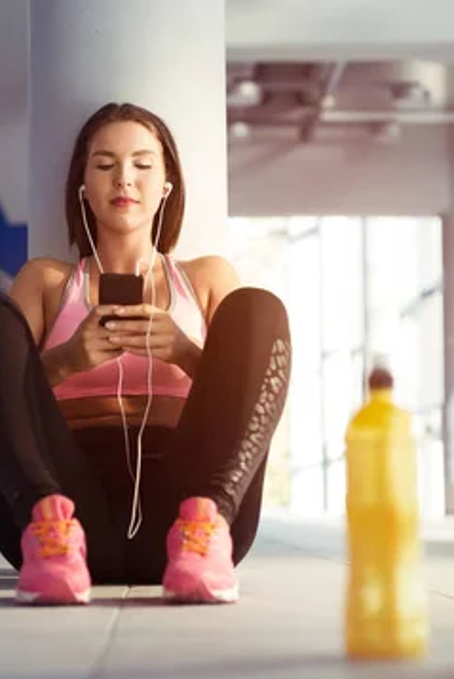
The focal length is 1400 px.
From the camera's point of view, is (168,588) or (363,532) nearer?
(363,532)

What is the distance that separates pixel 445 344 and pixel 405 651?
845 centimetres

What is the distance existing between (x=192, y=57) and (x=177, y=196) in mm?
448

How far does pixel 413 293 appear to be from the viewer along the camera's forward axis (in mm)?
10877

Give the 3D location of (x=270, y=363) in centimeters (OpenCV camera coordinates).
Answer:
(5, 3, 173)

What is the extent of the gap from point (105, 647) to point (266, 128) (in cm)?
742

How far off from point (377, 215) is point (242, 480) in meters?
7.54

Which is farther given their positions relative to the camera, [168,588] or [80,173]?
[80,173]

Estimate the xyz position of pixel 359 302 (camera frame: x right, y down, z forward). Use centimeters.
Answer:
(110, -31, 1165)

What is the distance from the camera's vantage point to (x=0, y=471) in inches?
66.1

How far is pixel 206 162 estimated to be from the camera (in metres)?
2.55

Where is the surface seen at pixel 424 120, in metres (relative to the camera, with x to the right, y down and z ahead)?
(1.21, -1.34, 8.58)

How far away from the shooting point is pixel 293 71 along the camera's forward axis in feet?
25.4

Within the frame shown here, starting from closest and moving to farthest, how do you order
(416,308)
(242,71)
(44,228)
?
(44,228), (242,71), (416,308)

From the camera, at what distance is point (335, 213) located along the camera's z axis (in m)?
8.98

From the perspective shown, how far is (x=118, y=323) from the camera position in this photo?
1.94 meters

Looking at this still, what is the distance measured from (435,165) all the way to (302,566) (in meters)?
6.79

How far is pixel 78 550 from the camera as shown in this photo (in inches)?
63.5

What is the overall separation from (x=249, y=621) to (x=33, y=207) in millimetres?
1238

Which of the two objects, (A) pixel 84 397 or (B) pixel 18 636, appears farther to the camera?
(A) pixel 84 397

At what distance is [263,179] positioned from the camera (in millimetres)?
8931

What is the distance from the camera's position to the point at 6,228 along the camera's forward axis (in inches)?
430

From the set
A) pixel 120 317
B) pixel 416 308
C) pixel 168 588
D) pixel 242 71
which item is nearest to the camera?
pixel 168 588
